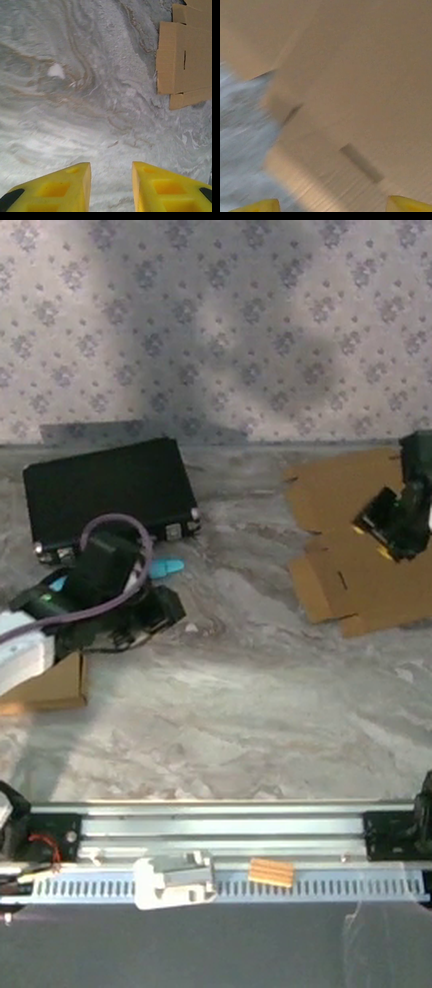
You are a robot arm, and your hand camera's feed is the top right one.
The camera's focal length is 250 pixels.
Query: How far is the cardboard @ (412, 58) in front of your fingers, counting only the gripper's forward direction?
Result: 0.108 m
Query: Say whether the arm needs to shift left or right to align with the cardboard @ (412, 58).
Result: right
